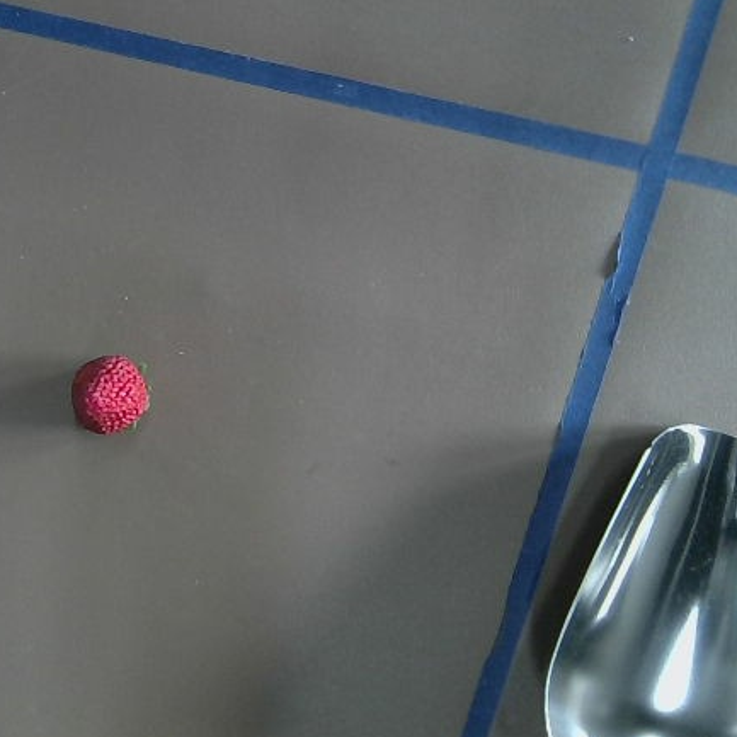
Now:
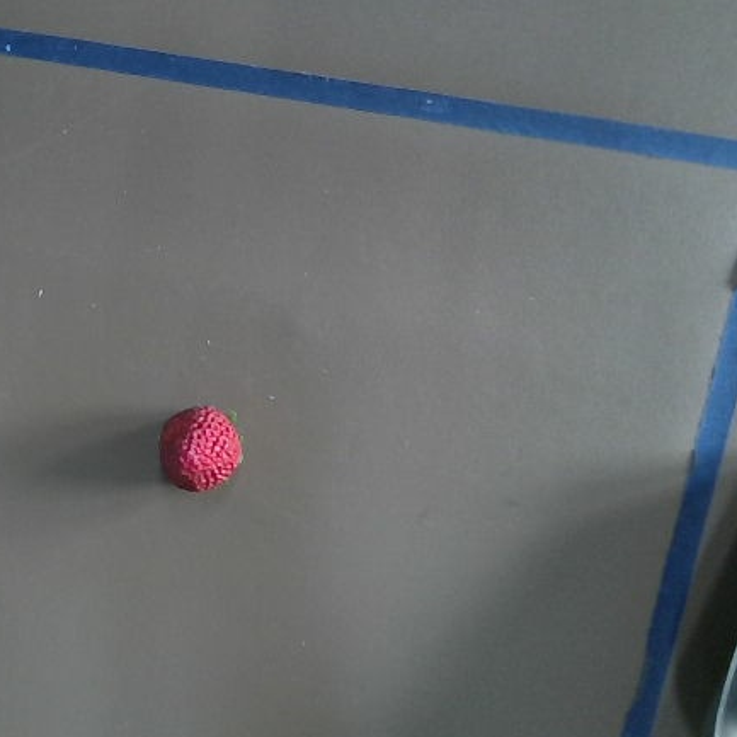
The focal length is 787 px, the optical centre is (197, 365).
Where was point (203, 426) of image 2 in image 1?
[111, 372]
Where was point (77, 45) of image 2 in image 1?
[19, 11]
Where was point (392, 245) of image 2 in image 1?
[298, 218]
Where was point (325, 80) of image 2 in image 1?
[246, 60]
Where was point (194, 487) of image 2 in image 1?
[100, 429]
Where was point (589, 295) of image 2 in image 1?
[475, 275]
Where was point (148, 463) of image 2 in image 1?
[62, 406]
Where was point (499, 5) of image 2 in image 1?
[409, 0]
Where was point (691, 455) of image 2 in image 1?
[557, 428]
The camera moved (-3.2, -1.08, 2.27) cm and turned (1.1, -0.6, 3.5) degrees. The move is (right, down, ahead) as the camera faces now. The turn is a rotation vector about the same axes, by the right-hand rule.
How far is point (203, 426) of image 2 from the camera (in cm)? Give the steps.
In image 1: (111, 372)
Lens distortion: small
Without the rotation = (111, 372) rotated by (-1.1, 0.6, -3.5) degrees = (120, 392)
Parallax in x = 120 - 203 = -83 px
Pixels from centre = 120 - 197 = -77 px
Depth = (focal length * move right - pixels from centre * move ahead) / parallax = (787 * (-3.2) - (-77) * 2.27) / (-83) = (-2518.4 - (-174.79)) / (-83) = -2343.61 / (-83) = 28.2 cm
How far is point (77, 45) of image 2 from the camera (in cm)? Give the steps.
In image 1: (19, 11)
Lens distortion: small
Without the rotation = (19, 11) rotated by (-1.1, 0.6, -3.5) degrees = (8, 41)
Parallax in x = 8 - 77 = -69 px
Pixels from centre = 8 - 197 = -189 px
Depth = (focal length * move right - pixels from centre * move ahead) / parallax = (787 * (-3.2) - (-189) * 2.27) / (-69) = (-2518.4 - (-429.03)) / (-69) = -2089.37 / (-69) = 30.3 cm
